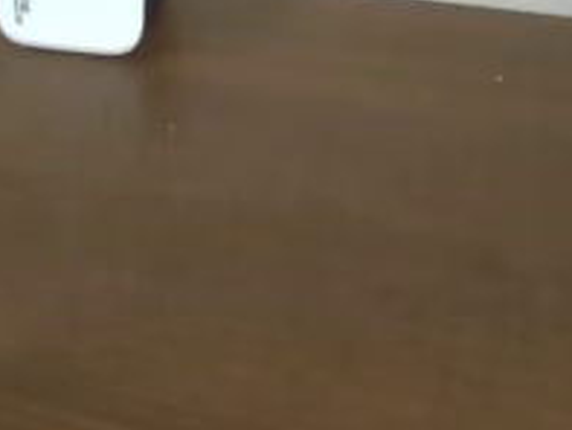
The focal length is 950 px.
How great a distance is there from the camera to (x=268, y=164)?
1.483 feet

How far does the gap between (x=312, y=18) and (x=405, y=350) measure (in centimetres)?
28.8

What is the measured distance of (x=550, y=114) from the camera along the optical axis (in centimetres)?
50.5

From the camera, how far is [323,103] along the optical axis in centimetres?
50.2

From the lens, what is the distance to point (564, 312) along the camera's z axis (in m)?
0.38

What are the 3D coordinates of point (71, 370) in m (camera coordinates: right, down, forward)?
(-0.077, 0.054, 0.338)

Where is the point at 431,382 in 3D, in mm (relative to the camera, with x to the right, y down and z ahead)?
(50, 57, 345)

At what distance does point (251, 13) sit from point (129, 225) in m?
0.23

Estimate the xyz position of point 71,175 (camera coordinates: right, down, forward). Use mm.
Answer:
(-101, -18, 436)

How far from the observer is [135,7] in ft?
1.68

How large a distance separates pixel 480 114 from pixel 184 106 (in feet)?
0.51

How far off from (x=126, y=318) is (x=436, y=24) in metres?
0.32

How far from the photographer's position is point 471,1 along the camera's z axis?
0.61 metres

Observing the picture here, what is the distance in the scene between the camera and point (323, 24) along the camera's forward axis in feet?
1.90

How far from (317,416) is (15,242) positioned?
15.0 centimetres

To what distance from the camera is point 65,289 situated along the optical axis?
1.220ft

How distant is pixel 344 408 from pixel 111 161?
17.7cm

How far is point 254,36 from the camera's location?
0.56 m
